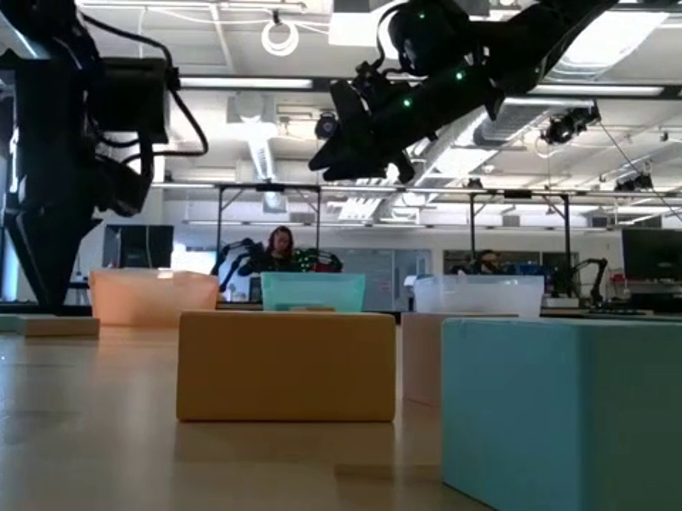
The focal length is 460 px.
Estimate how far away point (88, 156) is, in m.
0.413
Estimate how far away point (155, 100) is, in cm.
41.1
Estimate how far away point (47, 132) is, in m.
0.392
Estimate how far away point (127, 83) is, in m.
0.406
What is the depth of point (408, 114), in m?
0.509
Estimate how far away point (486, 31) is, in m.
0.463
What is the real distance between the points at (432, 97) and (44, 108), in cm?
37.5
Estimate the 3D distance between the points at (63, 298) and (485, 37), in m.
0.471
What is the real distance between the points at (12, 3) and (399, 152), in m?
0.403
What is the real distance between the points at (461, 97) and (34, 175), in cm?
40.7
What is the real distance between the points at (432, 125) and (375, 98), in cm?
7.2
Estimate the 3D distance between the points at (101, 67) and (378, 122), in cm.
28.8
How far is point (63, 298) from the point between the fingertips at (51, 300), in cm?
3.1
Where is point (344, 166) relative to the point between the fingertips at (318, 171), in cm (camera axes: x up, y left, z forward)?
0.6, -3.3, 0.2
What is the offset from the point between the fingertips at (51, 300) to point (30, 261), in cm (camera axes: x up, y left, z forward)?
3.4, 2.9, 1.7
